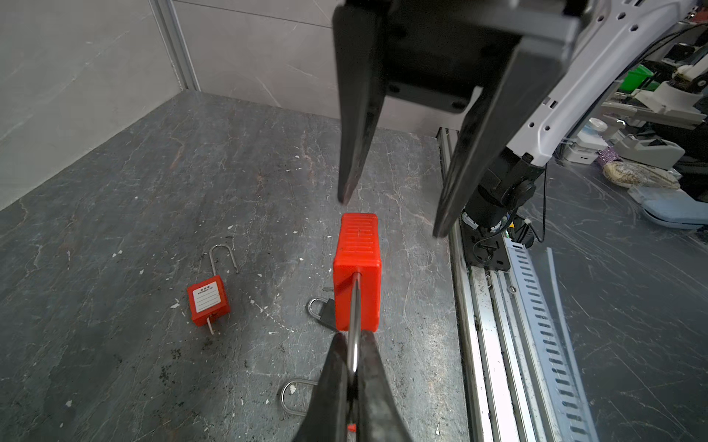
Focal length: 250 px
- more distant of pixel (x=506, y=378) / pixel (x=133, y=23): Pixel (x=133, y=23)
- greater camera distance (pixel (x=316, y=200), pixel (x=618, y=204)): Pixel (x=618, y=204)
- pixel (x=65, y=318)–pixel (x=618, y=204) distance: 96.5 centimeters
- pixel (x=195, y=159) range from camera: 50.3 centimeters
- pixel (x=296, y=242) camera depth: 40.0 centimeters
- depth to pixel (x=65, y=318): 29.7 centimeters
